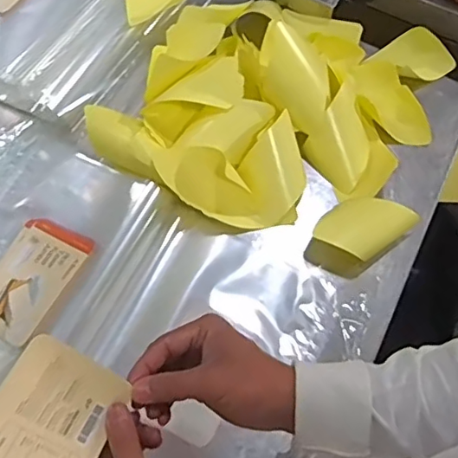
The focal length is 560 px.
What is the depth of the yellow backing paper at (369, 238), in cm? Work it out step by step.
Endpoints: (316, 266), (396, 202)
Physical size ~ 12.2 cm
Size in the image = sqrt((396 - 316)**2 + (266 - 202)**2) = 102 px
Depth = focal length * physical size / size in the image = 560 * 12.2 / 102 = 67.0 cm
